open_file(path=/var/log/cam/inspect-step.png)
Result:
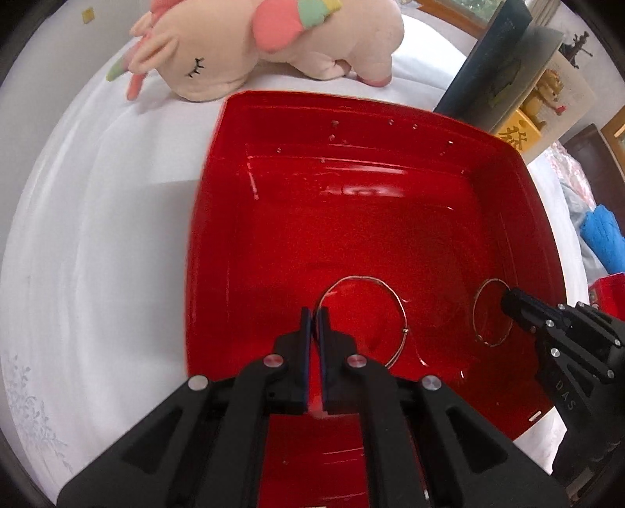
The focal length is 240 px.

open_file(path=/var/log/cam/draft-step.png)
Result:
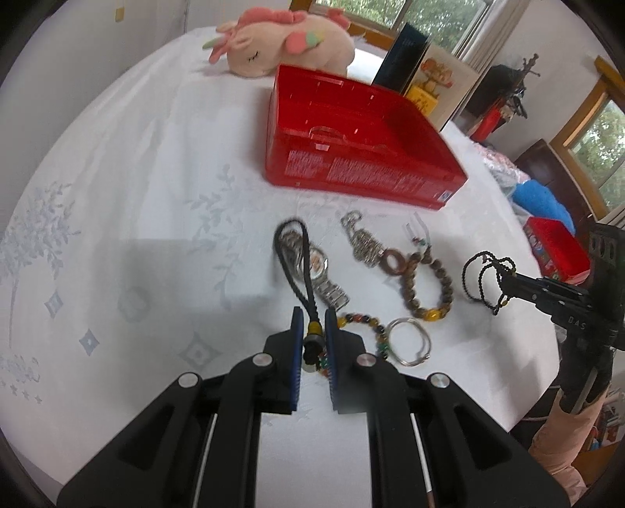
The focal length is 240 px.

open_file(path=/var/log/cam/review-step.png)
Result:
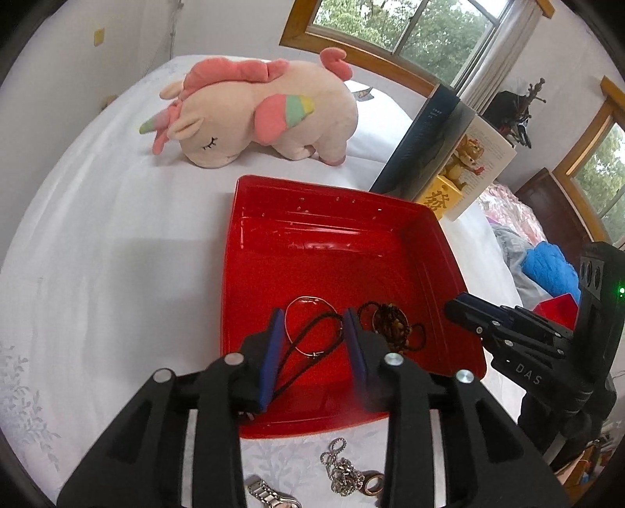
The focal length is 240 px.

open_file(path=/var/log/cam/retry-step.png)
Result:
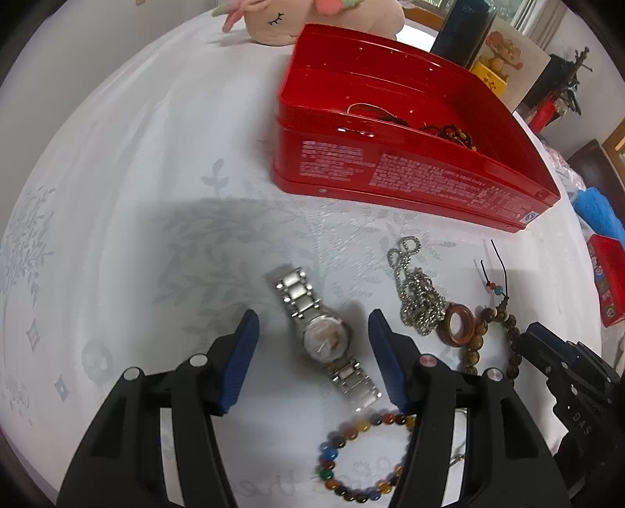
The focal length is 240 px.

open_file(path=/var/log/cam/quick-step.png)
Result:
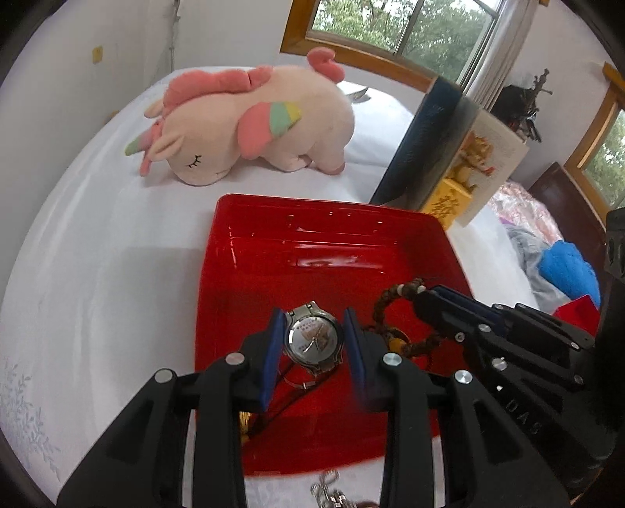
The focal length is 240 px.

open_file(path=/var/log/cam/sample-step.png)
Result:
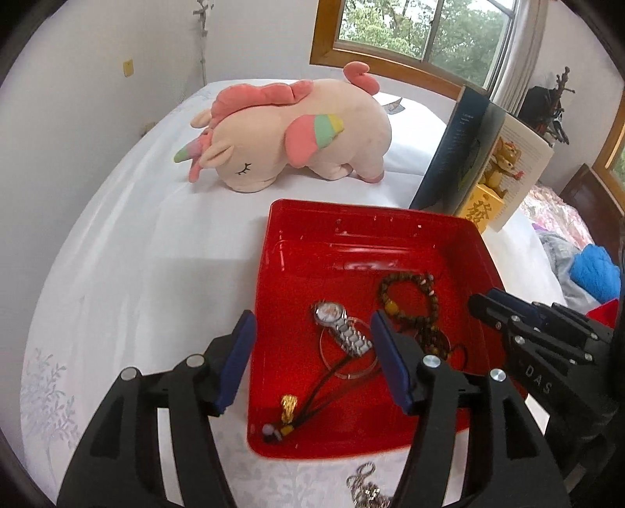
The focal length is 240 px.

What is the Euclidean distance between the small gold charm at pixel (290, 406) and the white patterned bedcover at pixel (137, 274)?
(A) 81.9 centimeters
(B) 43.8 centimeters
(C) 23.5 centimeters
C
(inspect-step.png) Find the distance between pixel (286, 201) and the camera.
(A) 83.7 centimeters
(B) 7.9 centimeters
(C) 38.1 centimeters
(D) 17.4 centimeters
D
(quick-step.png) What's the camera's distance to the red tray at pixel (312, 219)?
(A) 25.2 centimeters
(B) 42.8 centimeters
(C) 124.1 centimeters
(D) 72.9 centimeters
A
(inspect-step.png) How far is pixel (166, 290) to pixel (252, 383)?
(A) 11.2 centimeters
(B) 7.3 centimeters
A
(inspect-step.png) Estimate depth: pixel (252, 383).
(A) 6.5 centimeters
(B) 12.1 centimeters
A
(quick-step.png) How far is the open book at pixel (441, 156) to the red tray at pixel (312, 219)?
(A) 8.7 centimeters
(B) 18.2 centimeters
B
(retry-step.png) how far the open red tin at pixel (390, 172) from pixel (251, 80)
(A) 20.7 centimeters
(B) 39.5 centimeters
A
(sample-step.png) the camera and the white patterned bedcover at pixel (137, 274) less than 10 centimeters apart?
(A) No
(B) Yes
A
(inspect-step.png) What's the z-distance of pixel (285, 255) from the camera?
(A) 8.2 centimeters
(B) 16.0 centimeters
B
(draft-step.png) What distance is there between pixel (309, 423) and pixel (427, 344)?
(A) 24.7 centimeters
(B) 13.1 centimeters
B
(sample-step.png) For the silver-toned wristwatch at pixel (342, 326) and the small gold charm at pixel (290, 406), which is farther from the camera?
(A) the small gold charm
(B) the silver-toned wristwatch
B
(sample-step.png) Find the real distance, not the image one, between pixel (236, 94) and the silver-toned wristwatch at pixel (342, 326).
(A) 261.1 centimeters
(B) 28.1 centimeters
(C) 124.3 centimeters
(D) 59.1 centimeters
B
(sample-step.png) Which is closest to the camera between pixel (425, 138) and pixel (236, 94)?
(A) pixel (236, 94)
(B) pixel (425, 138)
A
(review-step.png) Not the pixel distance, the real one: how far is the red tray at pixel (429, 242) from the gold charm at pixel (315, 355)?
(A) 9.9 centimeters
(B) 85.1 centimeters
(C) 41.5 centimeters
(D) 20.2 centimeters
D
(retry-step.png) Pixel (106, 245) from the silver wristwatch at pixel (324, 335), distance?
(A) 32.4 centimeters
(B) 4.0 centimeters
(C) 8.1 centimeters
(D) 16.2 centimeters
D
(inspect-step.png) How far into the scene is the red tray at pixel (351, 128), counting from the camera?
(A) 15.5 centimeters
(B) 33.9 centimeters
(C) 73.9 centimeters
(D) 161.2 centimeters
A
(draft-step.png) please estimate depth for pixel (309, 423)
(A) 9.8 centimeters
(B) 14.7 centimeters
B
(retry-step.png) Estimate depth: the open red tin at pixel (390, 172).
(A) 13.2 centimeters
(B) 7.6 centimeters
A
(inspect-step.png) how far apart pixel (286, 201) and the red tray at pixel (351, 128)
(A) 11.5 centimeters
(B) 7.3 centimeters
B
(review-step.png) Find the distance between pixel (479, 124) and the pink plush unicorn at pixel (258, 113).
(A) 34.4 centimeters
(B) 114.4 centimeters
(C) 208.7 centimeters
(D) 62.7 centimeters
A
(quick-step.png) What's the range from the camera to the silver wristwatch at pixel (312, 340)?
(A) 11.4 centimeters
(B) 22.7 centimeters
A
